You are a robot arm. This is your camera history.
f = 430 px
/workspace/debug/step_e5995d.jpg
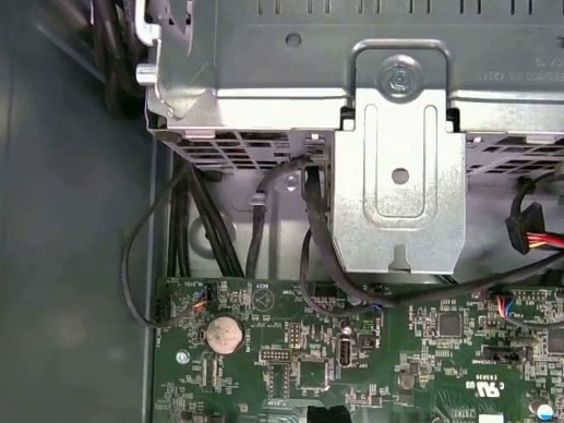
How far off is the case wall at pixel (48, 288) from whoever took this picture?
I'd say 14.8 cm.
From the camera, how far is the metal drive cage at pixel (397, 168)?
It's 15.8 cm away.
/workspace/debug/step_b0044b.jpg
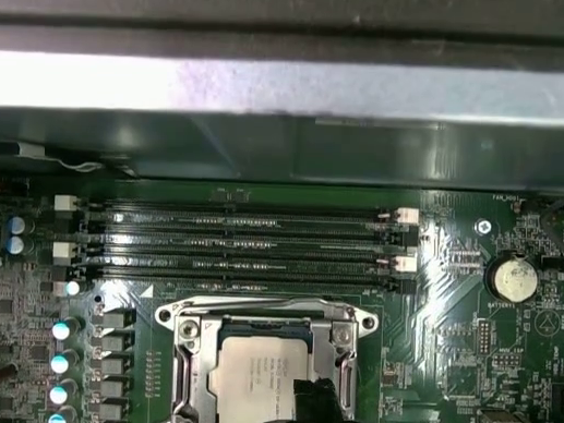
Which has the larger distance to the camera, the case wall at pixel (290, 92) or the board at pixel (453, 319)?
The board, I'd say.
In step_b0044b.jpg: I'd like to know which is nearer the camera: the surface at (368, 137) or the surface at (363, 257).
the surface at (368, 137)
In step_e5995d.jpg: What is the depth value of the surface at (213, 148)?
The surface at (213, 148) sits about 20.3 cm away.
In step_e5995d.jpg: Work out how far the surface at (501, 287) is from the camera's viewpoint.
That's 22.4 cm.
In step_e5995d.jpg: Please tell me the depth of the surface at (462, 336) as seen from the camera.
Close to 22.9 cm.
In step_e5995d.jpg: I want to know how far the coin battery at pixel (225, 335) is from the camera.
The coin battery at pixel (225, 335) sits about 23.2 cm away.
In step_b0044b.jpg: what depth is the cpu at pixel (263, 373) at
18.9 cm.
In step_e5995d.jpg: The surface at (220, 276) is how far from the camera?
Close to 25.8 cm.
